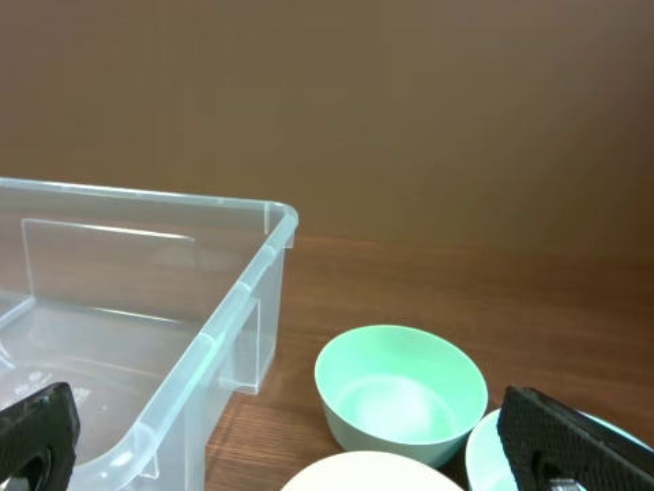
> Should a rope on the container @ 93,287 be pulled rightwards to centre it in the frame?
yes
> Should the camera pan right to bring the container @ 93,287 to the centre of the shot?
no
